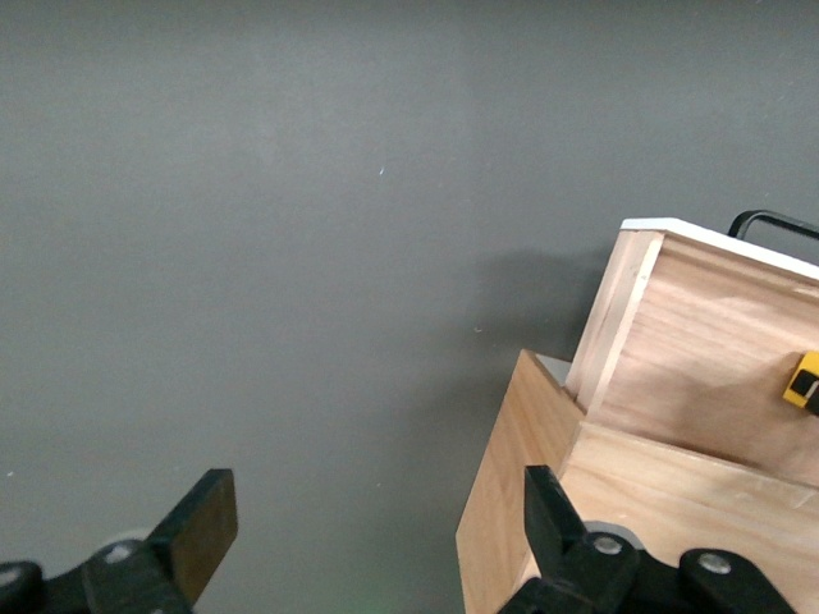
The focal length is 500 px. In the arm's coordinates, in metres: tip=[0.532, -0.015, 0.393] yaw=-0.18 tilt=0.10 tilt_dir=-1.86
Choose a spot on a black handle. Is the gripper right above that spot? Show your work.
Black handle: at (774, 218)
Where the gripper would land: (408, 302)
Error right in the picture ≈ 0.302 m
Error up in the picture ≈ 0.088 m
Picture right, in the arm's axes = (cos(yaw), sin(yaw)) = (cos(-0.18), sin(-0.18)) = (0.984, -0.179)
Picture up, in the arm's axes = (-sin(yaw), cos(yaw)) = (0.179, 0.984)
Move = error right × picture right + error up × picture up = 0.302 × (0.984, -0.179) + 0.088 × (0.179, 0.984) = (0.313, 0.033) m
Goal = tip + move = (0.532, -0.015) + (0.313, 0.033) = (0.845, 0.018) m
Distance to move = √(0.313² + 0.033²) = 0.315 m
Lined up (within 0.02 m)? 0.315 ≥ 0.02, so no
